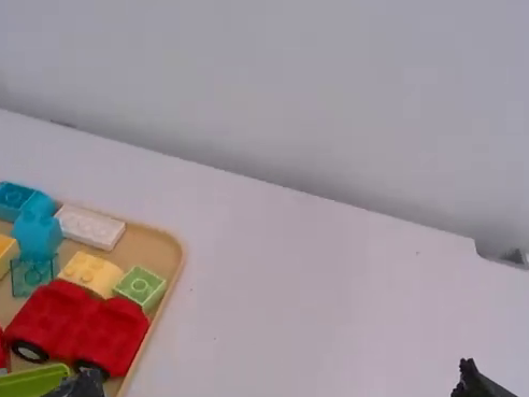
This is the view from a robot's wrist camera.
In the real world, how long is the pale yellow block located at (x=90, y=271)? 4.4 cm
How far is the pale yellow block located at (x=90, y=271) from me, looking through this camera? 35.9 cm
